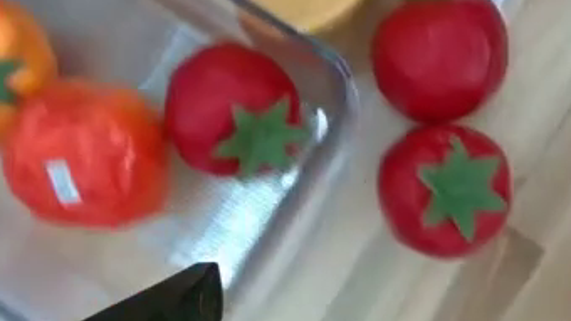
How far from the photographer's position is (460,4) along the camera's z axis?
0.806 feet

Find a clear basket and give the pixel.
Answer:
[321,74]

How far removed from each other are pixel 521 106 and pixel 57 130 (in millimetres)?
238

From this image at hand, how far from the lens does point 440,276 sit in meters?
0.301

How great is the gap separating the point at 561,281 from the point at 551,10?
0.153 metres

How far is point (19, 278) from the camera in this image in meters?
0.344

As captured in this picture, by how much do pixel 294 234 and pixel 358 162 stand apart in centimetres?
5.6

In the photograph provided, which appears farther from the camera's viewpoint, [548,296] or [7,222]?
[7,222]

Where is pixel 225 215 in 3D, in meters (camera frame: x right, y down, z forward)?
(-0.033, 0.033, 0.323)

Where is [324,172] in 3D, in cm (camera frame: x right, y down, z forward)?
(2.4, 0.7, 31.3)

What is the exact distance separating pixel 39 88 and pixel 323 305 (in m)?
0.189

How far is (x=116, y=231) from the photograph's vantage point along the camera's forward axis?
334 millimetres

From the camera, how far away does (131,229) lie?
332mm

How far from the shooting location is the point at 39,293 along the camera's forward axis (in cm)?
34.2

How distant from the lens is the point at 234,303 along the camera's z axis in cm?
32.1

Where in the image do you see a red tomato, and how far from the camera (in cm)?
[237,110], 24.7 cm

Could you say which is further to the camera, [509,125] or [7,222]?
[7,222]

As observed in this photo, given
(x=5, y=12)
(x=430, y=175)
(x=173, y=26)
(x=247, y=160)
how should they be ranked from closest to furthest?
(x=430, y=175)
(x=247, y=160)
(x=5, y=12)
(x=173, y=26)

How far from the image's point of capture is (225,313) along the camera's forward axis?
32.2cm
